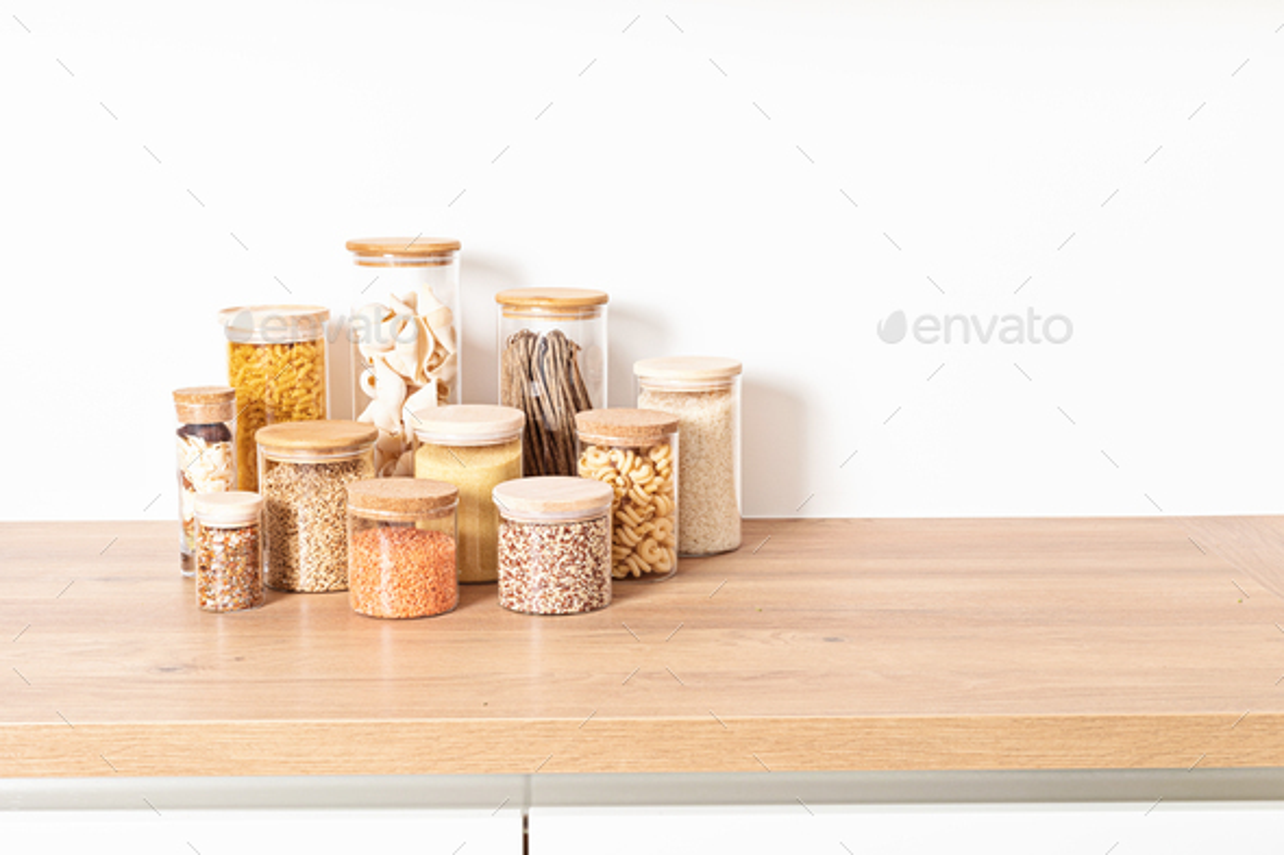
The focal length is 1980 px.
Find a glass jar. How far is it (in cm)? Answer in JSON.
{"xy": [405, 338], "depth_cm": 176.3}
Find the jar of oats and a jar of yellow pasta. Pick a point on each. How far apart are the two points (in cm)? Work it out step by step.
Jar of oats: at (701, 444), depth ≈ 175.4 cm
Jar of yellow pasta: at (275, 373), depth ≈ 174.1 cm
Difference in the image plane ≈ 38.0 cm
Depth difference = 175.4 − 174.1 = 1.3 cm
Total distance = √(difference in the image plane² + depth difference²) = √(38.0² + 1.3²) = 38.0 cm
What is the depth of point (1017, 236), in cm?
187.1
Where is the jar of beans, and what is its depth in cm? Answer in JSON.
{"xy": [203, 455], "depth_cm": 166.3}
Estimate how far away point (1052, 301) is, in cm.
188.3
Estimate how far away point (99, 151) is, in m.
1.826
